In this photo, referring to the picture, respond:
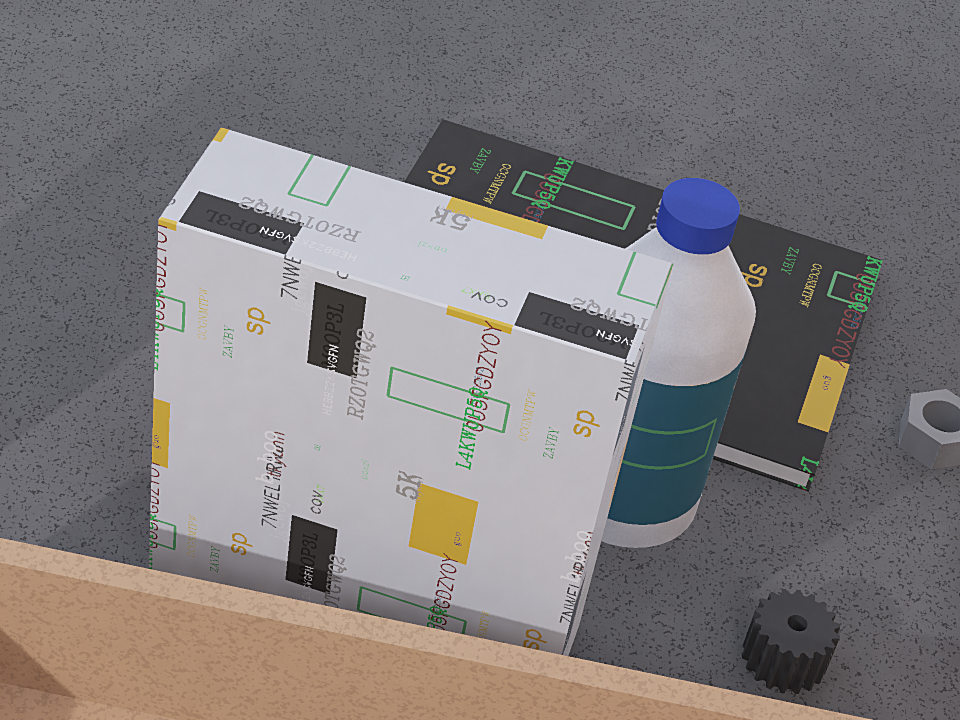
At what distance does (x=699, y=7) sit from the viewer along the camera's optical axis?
3.865 feet

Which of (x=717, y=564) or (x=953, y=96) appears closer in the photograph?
(x=717, y=564)

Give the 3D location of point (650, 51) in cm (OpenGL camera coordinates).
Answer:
(9.4, 17.1, -114.1)

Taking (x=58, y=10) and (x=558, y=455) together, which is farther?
(x=58, y=10)

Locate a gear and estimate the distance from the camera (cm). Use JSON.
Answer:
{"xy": [790, 641], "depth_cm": 82.2}

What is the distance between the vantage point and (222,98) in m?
1.062

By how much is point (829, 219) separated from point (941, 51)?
0.182 m

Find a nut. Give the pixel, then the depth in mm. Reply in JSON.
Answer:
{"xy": [927, 437], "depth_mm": 928}

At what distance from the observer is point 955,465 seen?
93.9 centimetres

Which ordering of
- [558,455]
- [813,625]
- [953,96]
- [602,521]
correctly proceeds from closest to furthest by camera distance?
[558,455] → [602,521] → [813,625] → [953,96]

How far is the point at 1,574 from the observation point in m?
0.739

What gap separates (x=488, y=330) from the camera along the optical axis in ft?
2.218

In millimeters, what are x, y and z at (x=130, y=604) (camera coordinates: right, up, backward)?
(-125, -88, -739)

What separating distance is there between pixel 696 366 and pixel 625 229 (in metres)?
0.217

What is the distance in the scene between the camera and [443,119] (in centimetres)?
105.4

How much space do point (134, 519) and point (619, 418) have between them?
25.9 centimetres

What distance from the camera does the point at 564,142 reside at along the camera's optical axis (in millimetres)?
1073

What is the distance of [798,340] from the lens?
969 mm

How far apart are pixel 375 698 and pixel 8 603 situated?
0.453 feet
